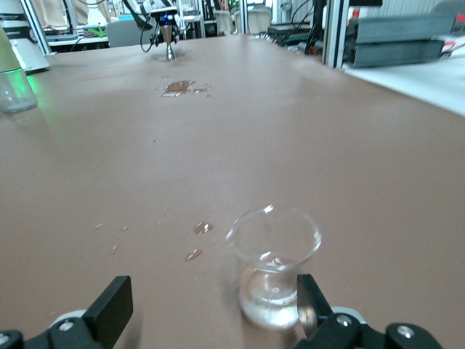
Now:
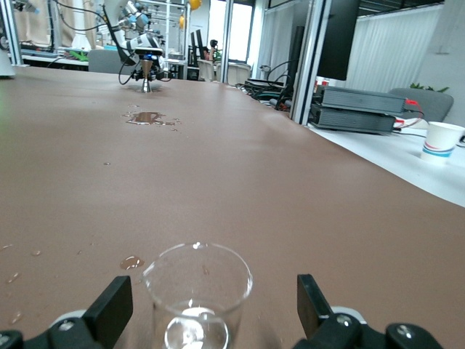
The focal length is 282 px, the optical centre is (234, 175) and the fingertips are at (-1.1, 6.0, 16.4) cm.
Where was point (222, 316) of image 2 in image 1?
[298, 267]
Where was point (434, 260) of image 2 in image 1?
out of view
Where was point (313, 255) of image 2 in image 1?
[369, 205]
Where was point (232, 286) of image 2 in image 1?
[302, 241]
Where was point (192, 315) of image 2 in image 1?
[271, 267]
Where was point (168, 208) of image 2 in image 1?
[221, 175]
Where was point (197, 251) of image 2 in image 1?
[268, 214]
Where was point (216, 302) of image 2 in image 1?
[290, 255]
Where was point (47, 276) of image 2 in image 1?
[138, 246]
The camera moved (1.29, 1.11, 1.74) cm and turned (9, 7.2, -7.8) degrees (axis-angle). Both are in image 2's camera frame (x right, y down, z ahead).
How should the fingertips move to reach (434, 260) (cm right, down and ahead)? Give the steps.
Same point in image 1: out of view, so can't triangulate
Depth ≈ 26.7 cm
Right of the camera ≈ 19.2 cm
Down from the camera ≈ 8.2 cm
Offset = (right, down, depth) - fingertips = (19.2, 8.2, 26.7) - (-1.1, 6.0, 16.4) = (20.3, 2.2, 10.3) cm
Between the fingers? no
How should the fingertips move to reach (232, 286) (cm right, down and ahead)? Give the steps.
Same point in image 1: (302, 241)
Lens distortion: small, but the parallax is too slight for a reliable depth
Depth ≈ 20.9 cm
Right of the camera = (x - centre x) * depth / focal length = (232 - 234) * 20.9 / 282 = -0.1 cm
Down from the camera = (y - centre y) * depth / focal length = (286 - 175) * 20.9 / 282 = 8.2 cm
Offset = (right, down, depth) - fingertips = (-0.1, 8.2, 20.9) - (-1.1, 6.0, 16.4) = (1.0, 2.2, 4.5) cm
Between the fingers? no
